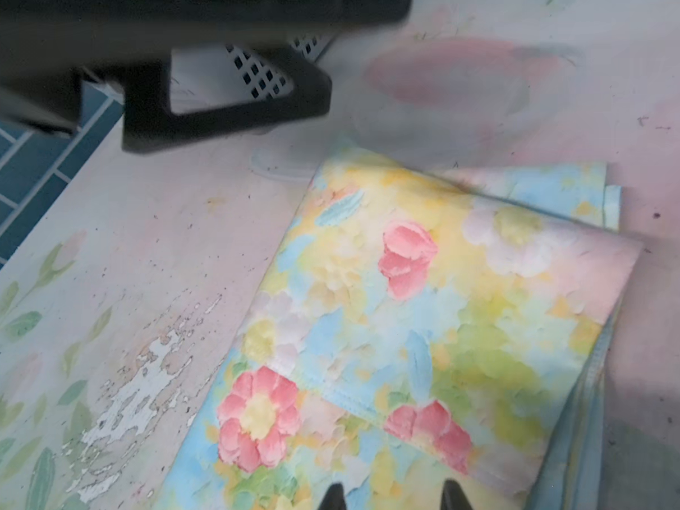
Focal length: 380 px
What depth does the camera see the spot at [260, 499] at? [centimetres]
17.4
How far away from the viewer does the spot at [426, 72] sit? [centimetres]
32.0
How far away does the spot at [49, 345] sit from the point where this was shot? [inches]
14.4
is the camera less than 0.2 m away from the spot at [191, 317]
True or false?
False
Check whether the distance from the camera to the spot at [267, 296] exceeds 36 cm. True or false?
False
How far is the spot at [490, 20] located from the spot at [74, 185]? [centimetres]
50.9
